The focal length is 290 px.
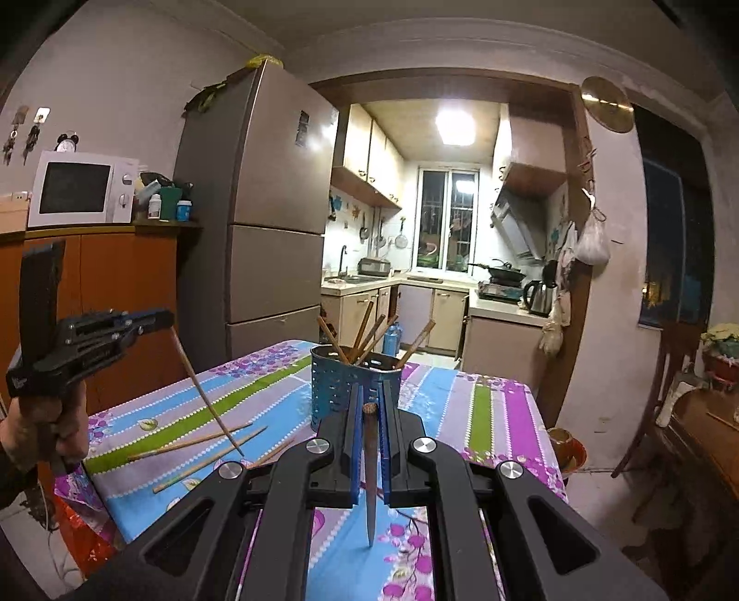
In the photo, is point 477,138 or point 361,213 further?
point 361,213

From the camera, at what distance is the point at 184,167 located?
98.8cm

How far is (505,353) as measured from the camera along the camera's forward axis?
1.487 meters

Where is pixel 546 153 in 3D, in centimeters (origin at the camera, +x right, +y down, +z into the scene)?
(103.1, -93.3, 120.7)

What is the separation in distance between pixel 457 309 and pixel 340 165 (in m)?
1.844

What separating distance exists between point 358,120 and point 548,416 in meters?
2.451

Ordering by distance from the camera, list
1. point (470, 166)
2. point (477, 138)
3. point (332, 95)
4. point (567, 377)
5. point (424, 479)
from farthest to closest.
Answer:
1. point (470, 166)
2. point (477, 138)
3. point (332, 95)
4. point (567, 377)
5. point (424, 479)

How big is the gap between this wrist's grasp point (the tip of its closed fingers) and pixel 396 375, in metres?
0.273

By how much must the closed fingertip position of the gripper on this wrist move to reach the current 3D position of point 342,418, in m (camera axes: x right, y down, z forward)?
(-0.011, 0.001, -0.030)

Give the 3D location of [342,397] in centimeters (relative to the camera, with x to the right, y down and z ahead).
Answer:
(-3.9, 12.4, 41.7)

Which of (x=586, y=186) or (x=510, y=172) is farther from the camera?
(x=510, y=172)

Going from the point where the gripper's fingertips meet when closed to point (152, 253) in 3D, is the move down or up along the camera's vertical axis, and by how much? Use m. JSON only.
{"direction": "up", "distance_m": 0.256}

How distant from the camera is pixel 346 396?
412mm

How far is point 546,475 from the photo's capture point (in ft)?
1.065

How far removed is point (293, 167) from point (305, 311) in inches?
25.54

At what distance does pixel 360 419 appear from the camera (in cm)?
9.7

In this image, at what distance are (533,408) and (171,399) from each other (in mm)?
785

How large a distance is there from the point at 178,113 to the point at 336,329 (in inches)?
64.58

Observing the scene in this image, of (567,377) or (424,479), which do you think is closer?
(424,479)

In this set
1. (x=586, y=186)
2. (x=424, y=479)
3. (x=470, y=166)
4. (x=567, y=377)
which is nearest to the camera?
(x=424, y=479)

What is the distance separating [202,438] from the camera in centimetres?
37.0

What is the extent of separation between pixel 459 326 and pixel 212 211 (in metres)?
2.595

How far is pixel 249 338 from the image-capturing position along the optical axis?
3.275 ft

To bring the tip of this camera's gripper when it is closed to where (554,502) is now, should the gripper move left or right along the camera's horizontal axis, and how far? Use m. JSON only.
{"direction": "right", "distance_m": 0.047}

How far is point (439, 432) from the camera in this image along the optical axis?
0.466 metres

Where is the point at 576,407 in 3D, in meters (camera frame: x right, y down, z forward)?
(1.069, 0.475, 1.118)

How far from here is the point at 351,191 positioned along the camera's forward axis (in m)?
2.617
